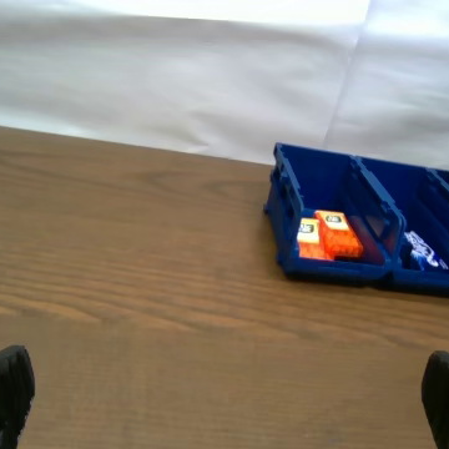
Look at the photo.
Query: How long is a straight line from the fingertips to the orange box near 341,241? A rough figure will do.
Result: approximately 13 inches
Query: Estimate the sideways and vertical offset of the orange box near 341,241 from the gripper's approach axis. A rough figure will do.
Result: right 4 inches and down 5 inches
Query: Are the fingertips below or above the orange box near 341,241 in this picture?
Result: below
